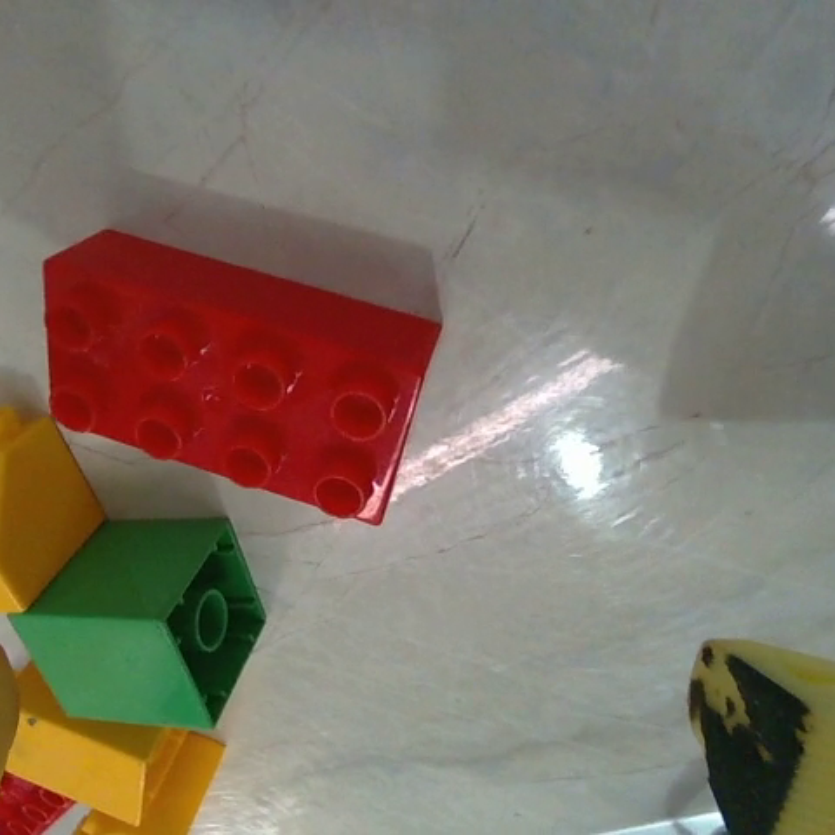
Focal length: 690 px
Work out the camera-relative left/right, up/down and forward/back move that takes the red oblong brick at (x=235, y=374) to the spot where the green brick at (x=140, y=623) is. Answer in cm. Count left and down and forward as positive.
+2.2, +4.6, +2.3
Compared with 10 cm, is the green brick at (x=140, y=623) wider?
no
